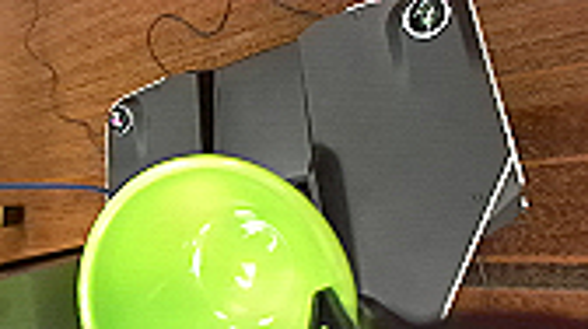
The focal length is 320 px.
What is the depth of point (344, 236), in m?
0.40
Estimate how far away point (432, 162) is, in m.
0.38
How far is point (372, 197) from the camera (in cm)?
39.2
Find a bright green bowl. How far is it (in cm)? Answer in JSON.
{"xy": [211, 250], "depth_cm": 16.3}
